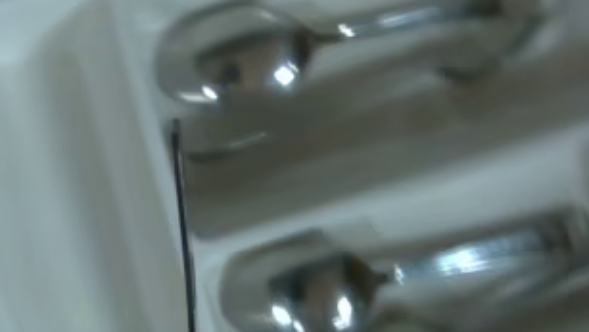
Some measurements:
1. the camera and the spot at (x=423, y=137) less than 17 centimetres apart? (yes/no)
no
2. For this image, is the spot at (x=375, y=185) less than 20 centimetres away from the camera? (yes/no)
no
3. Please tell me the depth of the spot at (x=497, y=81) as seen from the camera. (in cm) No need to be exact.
about 31 centimetres
